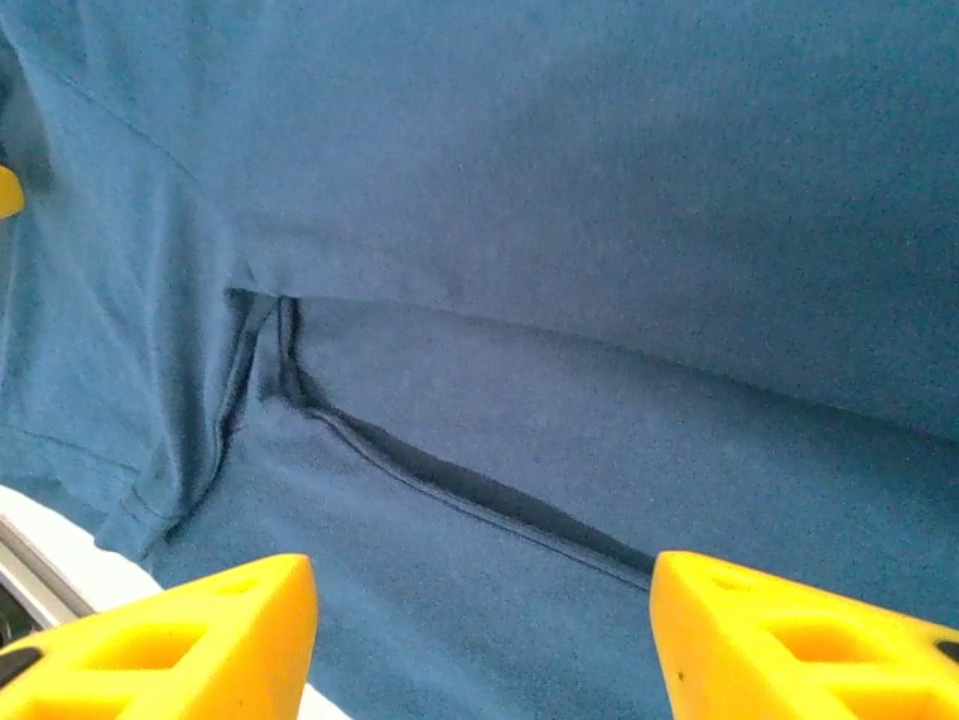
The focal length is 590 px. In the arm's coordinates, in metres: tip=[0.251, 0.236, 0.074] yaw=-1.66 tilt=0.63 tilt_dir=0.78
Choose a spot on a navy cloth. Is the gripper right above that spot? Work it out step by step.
Navy cloth: at (477, 306)
Spot straight below the gripper: (601, 487)
Gap right in the image ≈ -0.034 m
Gap up in the image ≈ 0.045 m
Image right, in the arm's axes = (cos(yaw), sin(yaw)) = (cos(-1.66), sin(-1.66)) = (-0.089, -0.996)
Image up, in the arm's axes = (-sin(yaw), cos(yaw)) = (0.996, -0.089)
Move = gap right × image right + gap up × image up = -0.034 × (-0.089, -0.996) + 0.045 × (0.996, -0.089) = (0.048, 0.030) m
New position = tip + move = (0.251, 0.236) + (0.048, 0.030) = (0.299, 0.266) m
Distance to move = √(0.048² + 0.030²) = 0.057 m
Lined up (within 0.02 m)? 0.057 ≥ 0.02, so no
